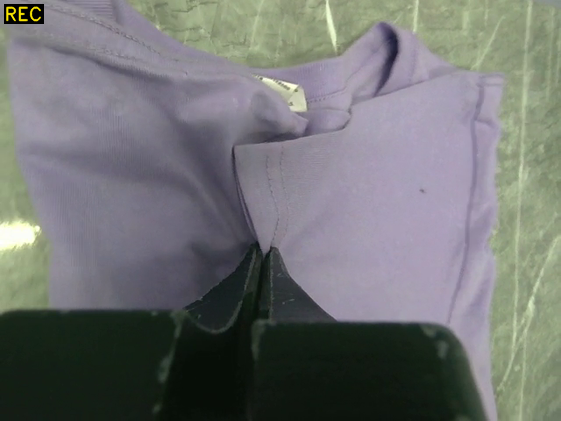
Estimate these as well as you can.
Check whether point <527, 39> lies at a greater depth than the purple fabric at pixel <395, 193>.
Yes
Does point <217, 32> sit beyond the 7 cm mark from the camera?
Yes
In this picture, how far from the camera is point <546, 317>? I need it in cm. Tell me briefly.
Close to 31.8 cm.
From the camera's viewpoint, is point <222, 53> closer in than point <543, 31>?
Yes
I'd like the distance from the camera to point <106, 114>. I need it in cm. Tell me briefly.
Close to 12.7 cm.
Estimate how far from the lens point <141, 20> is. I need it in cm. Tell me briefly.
Point <141, 20> sits about 13.8 cm away.
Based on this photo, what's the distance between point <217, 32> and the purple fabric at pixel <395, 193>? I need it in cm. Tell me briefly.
Approximately 13.3 cm.
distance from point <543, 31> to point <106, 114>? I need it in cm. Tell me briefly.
About 38.6 cm apart.
